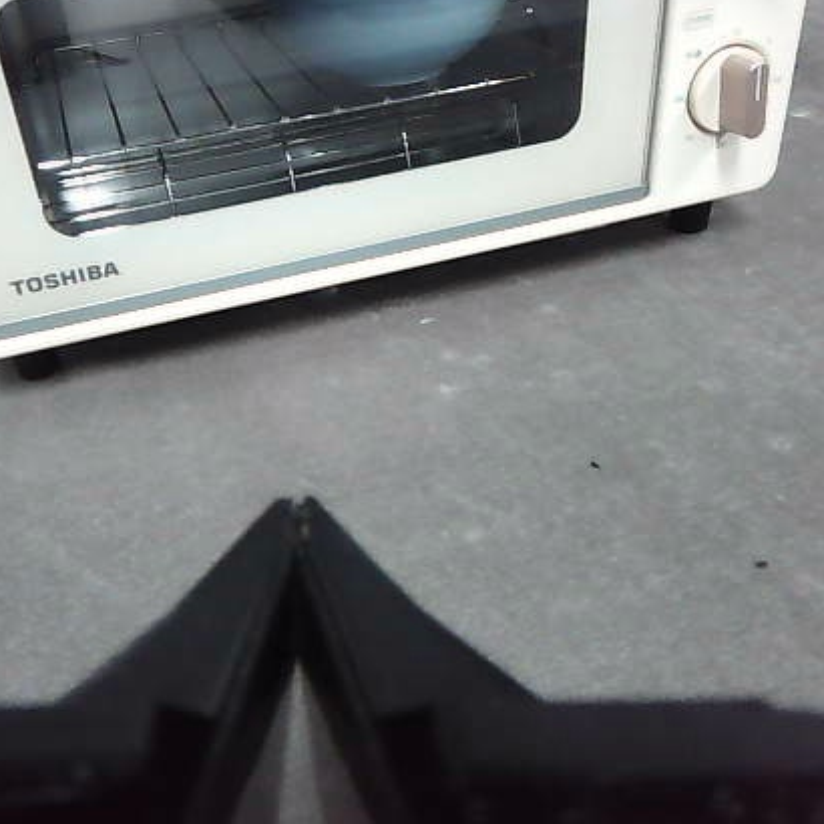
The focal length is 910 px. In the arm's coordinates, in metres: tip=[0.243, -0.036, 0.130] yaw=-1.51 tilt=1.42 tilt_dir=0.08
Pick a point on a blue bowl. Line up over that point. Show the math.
Blue bowl: pixel (384, 11)
Spot straight below the gripper: below the image
Error right in the image ≈ 0.035 m
Error up in the image ≈ 0.267 m
Image right, in the arm's axes = (cos(yaw), sin(yaw)) = (cos(-1.51), sin(-1.51)) = (0.061, -0.998)
Image up, in the arm's axes = (-sin(yaw), cos(yaw)) = (0.998, 0.061)
Move = error right × image right + error up × image up = 0.035 × (0.061, -0.998) + 0.267 × (0.998, 0.061) = (0.269, -0.019) m
Target = tip + move = (0.243, -0.036) + (0.269, -0.019) = (0.512, -0.055) m
Distance to move = √(0.269² + (-0.019)²) = 0.270 m
Lined up before moving (within 0.02 m)? 0.270 ≥ 0.02, so no
